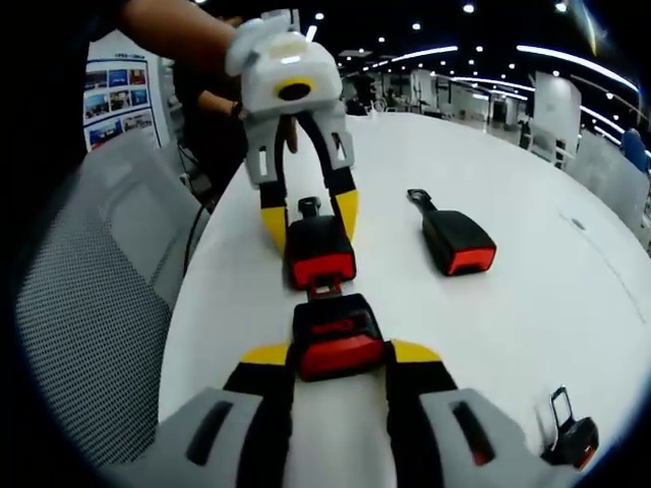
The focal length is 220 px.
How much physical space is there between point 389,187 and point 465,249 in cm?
17.9

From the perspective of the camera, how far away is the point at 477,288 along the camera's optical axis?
14.7cm

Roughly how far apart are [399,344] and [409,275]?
0.258 ft

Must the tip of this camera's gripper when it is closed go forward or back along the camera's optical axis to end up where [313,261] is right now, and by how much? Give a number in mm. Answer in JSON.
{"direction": "forward", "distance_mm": 24}

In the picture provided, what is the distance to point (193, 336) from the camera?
5.32 inches

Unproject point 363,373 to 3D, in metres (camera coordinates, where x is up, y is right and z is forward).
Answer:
(-0.073, 0.018, 0.112)

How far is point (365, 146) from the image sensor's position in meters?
0.49

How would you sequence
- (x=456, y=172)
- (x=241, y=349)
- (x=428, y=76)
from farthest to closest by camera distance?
(x=428, y=76) > (x=456, y=172) > (x=241, y=349)

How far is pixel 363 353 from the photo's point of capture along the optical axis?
10.4cm

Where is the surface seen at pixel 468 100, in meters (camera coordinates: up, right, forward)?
(4.134, 3.722, 3.929)

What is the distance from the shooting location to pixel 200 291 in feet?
0.56

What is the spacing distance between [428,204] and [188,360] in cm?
29.1

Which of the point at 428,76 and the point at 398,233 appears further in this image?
the point at 428,76

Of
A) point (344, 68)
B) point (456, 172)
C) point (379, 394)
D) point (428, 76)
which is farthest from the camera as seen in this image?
point (344, 68)

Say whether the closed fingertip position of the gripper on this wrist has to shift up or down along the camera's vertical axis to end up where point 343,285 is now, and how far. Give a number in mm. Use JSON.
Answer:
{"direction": "up", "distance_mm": 34}

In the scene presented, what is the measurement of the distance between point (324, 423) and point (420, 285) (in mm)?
121

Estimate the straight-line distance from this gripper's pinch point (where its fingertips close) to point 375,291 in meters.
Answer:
0.05

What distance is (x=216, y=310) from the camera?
154 millimetres

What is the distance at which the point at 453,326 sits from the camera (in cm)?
12.6

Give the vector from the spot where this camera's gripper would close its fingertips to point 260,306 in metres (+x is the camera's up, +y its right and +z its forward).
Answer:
(0.018, -0.060, 0.031)

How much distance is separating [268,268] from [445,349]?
0.515 feet

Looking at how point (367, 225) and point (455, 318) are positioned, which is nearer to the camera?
point (455, 318)

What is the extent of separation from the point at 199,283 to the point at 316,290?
0.12 metres

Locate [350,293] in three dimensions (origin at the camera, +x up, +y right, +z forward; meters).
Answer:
(-0.033, 0.013, 0.160)

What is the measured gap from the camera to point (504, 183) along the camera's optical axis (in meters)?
0.31

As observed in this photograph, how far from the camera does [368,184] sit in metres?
0.30

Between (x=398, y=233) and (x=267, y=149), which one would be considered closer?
(x=267, y=149)
